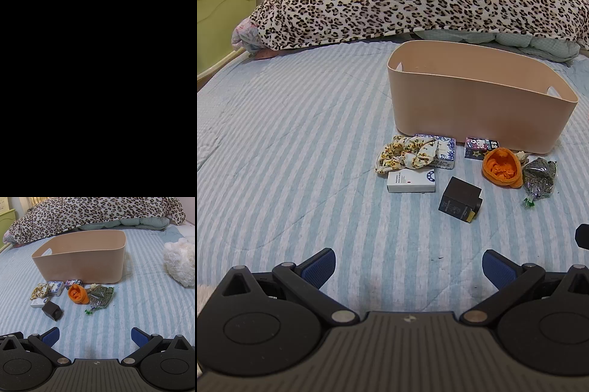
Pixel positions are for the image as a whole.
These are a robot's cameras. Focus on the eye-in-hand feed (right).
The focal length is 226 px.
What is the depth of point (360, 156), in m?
0.324
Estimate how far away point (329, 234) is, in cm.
25.0
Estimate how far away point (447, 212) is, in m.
0.266
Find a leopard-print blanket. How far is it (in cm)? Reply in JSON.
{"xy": [409, 21], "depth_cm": 57.6}
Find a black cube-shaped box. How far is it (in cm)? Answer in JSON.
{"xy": [459, 198], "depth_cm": 24.6}
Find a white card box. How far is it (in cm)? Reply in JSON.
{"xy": [411, 180], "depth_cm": 27.8}
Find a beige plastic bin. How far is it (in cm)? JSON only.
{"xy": [481, 114], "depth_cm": 28.2}
